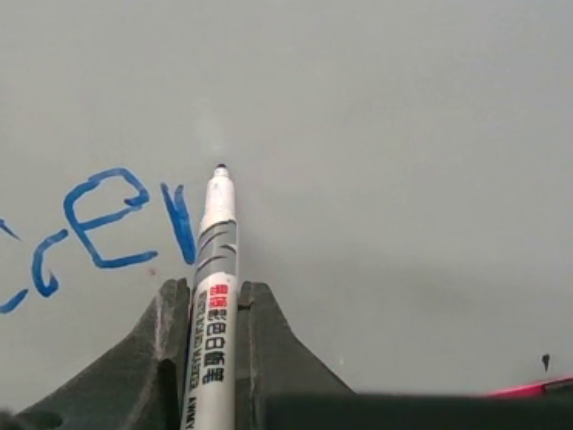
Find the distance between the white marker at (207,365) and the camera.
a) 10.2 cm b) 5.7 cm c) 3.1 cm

a

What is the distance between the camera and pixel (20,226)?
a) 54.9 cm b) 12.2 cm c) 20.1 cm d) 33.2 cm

c

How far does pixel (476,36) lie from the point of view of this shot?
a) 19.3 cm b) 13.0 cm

a

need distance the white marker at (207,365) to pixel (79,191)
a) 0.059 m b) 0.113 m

b

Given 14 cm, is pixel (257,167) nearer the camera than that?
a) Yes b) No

b

